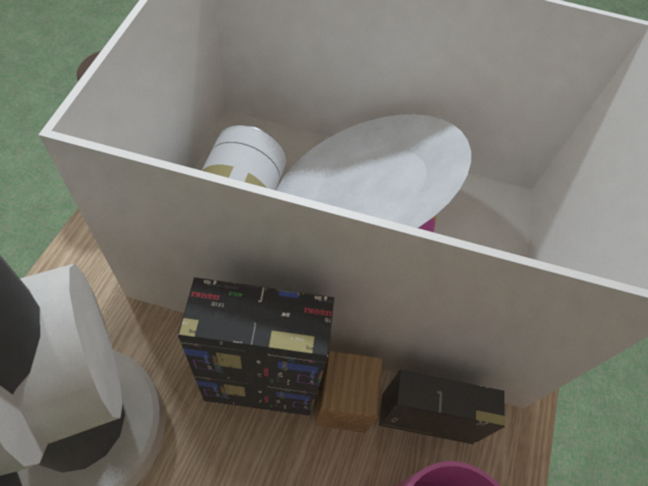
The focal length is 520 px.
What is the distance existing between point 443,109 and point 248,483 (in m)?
0.397

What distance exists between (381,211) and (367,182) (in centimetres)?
4.9

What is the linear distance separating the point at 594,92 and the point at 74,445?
509mm

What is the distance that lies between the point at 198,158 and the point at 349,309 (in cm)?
28.0

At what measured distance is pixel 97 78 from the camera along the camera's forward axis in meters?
0.338

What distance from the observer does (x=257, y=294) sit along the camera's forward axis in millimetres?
333

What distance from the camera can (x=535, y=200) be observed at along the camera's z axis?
0.576 metres

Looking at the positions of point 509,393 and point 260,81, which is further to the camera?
point 260,81

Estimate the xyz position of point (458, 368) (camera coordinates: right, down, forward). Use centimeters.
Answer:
(11.1, 10.3, 43.1)

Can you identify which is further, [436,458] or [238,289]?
[436,458]

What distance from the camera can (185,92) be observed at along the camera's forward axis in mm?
489

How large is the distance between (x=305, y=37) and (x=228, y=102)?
14.3cm

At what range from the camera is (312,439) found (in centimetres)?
44.0

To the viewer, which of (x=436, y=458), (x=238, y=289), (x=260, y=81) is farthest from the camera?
(x=260, y=81)

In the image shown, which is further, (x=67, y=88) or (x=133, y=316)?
(x=67, y=88)

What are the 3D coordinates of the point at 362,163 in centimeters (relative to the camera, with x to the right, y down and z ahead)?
(3.8, -7.9, 51.6)

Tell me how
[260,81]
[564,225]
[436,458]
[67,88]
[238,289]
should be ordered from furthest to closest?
[67,88], [260,81], [564,225], [436,458], [238,289]

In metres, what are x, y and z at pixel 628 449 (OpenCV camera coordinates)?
(0.704, 0.476, 1.204)

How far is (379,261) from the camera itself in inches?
12.73

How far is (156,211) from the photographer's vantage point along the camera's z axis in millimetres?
341

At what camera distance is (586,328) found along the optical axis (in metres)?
0.327

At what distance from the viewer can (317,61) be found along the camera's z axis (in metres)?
0.527

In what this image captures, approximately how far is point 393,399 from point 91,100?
0.304 m
